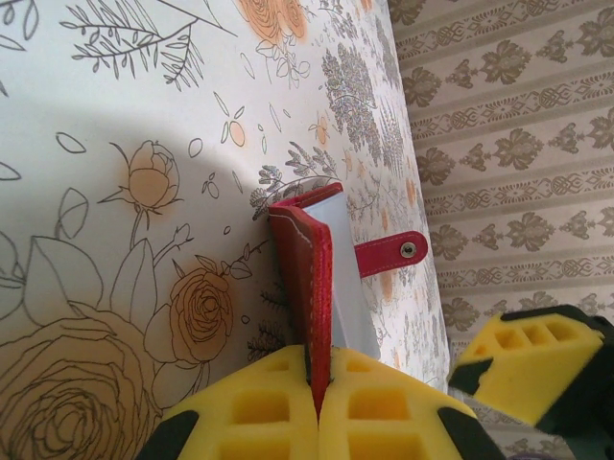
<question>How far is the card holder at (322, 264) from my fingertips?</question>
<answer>3.4 cm</answer>
